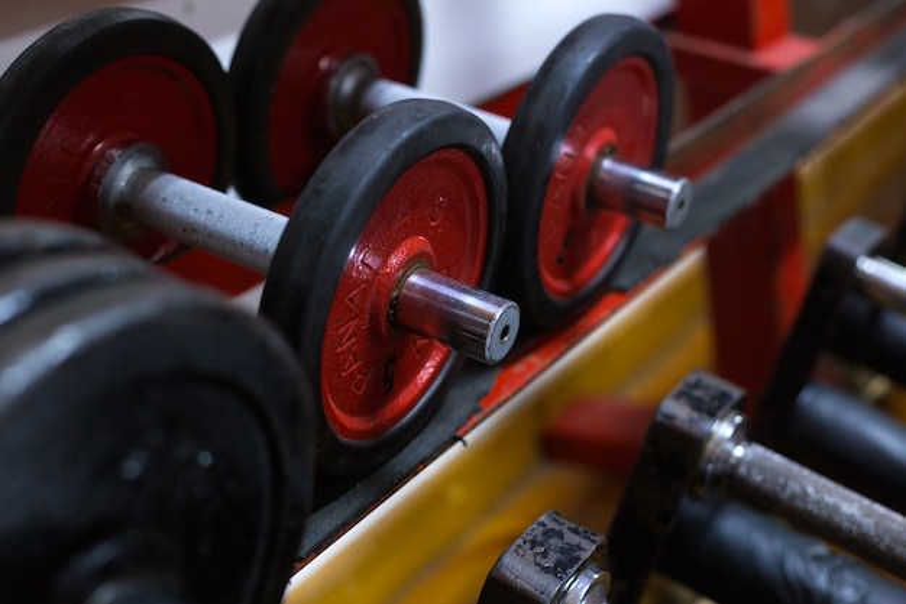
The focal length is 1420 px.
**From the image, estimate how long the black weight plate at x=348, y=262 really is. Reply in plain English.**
I'd guess 21.0 cm.

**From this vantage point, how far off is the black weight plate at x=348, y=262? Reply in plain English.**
76.2 cm, roughly.

